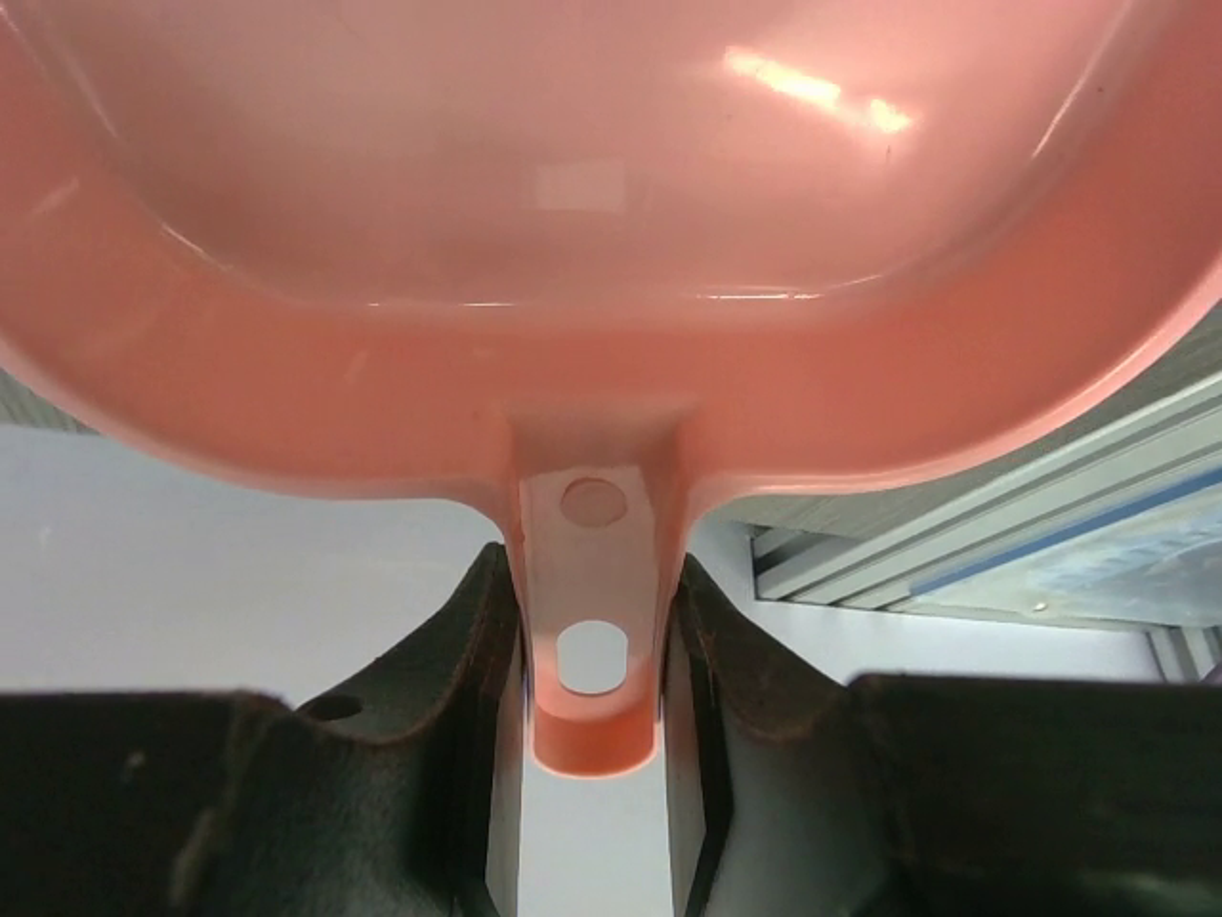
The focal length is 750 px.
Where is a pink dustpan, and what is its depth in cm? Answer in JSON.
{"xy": [587, 272], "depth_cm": 11.2}
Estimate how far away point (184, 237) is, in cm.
10.4
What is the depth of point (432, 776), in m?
0.05
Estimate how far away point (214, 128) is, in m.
0.10
